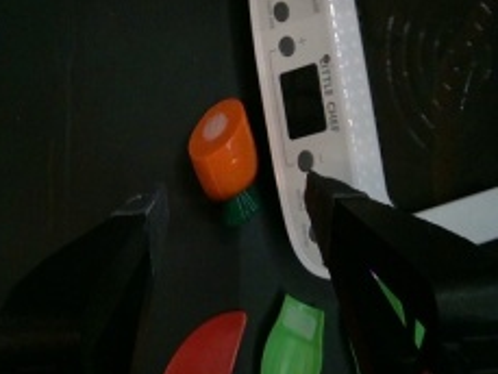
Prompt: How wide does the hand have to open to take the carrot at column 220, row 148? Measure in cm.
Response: 3.4 centimetres, roughly.

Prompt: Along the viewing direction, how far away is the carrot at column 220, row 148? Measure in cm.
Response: The camera is 17.8 centimetres from the carrot at column 220, row 148.

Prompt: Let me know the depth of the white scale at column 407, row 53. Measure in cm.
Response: It's roughly 18.9 centimetres from the lens.

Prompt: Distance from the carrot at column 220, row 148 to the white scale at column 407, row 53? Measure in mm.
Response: That's roughly 112 millimetres.

